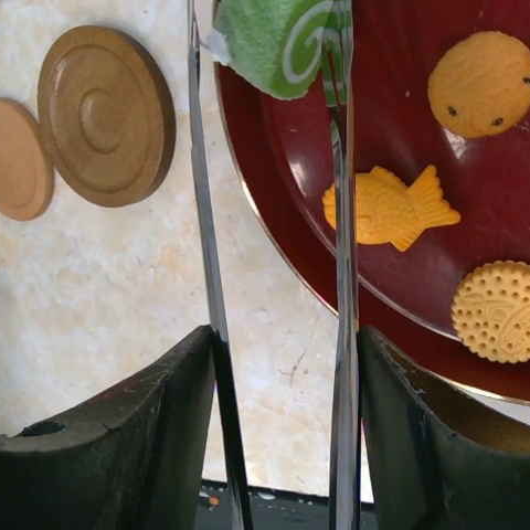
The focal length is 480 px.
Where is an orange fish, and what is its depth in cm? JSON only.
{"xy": [389, 208], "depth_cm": 22.2}
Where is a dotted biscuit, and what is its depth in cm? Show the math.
Location: (507, 311)
Edges: (507, 261), (507, 362)
Apparent span = 362 - 261 = 101 px
Physical span ≈ 4.8 cm
Distance from the camera = focal length · physical span / apparent span = 480 · 4.8 / 101 = 22.8 cm
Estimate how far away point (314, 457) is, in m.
0.315
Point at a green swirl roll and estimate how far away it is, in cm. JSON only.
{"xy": [278, 39], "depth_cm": 15.9}
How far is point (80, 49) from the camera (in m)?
0.289
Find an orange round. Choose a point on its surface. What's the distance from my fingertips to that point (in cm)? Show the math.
Where the fingertips would meet: at (286, 334), depth ≈ 14.9 cm
Orange round: at (483, 83), depth ≈ 19.7 cm
Forward = object depth - fingertip depth = 19.7 - 14.9 = 4.8 cm
Right of the fingertips ≈ 8.0 cm
Down from the fingertips ≈ -9.7 cm
Straight-line distance = √(forward² + right² + down²) = √(4.8² + 8.0² + (-9.7)²) = 13.5 cm
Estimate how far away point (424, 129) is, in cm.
21.9
